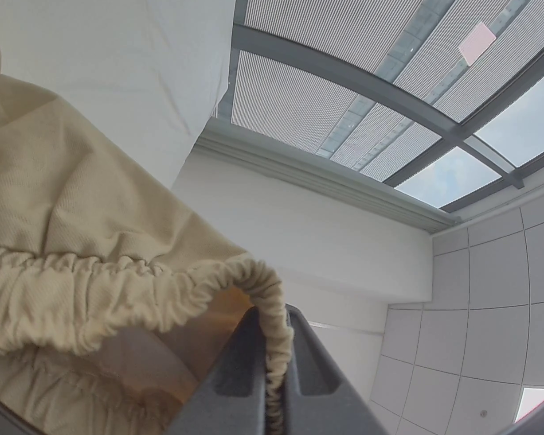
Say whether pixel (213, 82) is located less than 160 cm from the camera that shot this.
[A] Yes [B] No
[A] Yes
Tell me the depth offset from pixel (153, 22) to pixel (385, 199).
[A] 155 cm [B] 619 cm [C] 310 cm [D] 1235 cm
[A] 155 cm
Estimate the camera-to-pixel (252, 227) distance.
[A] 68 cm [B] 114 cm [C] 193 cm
[C] 193 cm
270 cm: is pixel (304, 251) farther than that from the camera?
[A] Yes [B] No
[B] No
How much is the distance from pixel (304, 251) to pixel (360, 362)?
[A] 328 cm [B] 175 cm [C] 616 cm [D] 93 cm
[B] 175 cm
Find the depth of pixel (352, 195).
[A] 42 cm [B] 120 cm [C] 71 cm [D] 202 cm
[D] 202 cm
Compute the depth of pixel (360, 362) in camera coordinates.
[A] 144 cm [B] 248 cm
[B] 248 cm
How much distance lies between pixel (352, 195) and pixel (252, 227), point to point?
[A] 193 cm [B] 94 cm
[B] 94 cm
